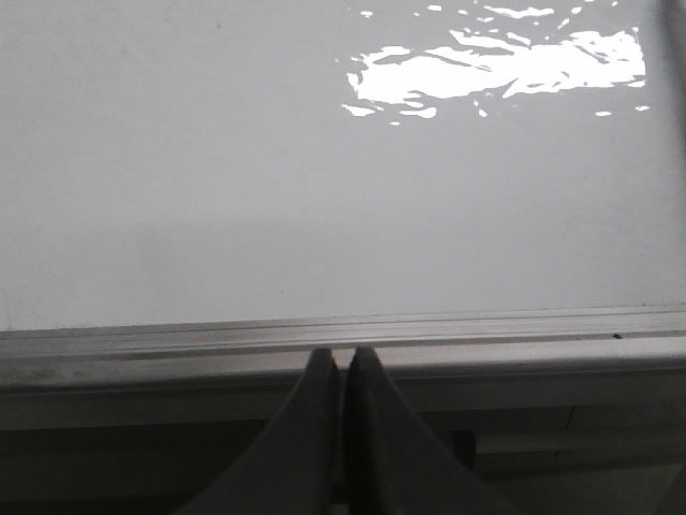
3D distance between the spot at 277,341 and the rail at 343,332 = 2 centimetres
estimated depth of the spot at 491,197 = 19 centimetres
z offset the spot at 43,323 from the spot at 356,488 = 9 centimetres
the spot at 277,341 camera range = 18 centimetres
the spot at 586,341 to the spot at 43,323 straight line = 19 centimetres
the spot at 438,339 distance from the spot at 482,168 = 6 centimetres
